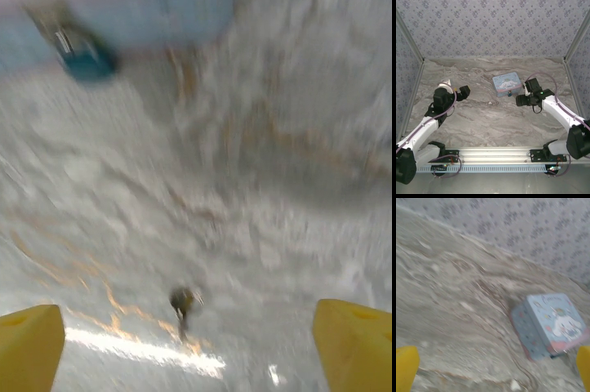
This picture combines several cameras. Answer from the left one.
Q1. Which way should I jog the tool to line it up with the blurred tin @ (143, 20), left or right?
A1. That's left.

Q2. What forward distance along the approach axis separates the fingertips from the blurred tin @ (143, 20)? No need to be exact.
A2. I'd say 15 centimetres.

